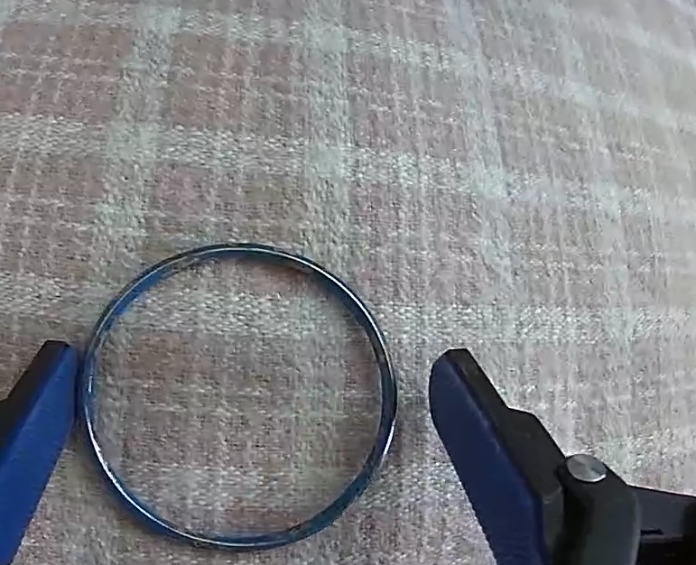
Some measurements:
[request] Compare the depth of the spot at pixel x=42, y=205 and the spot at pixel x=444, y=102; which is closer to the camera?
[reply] the spot at pixel x=42, y=205
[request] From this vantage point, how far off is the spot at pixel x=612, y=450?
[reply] about 14.6 centimetres
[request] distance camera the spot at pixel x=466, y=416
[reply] about 10.4 centimetres
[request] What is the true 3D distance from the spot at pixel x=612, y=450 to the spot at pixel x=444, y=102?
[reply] about 11.4 centimetres
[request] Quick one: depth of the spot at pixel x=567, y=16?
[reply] about 18.7 centimetres
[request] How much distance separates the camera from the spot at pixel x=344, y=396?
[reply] about 12.6 centimetres
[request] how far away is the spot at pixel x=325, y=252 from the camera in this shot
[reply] about 13.2 centimetres
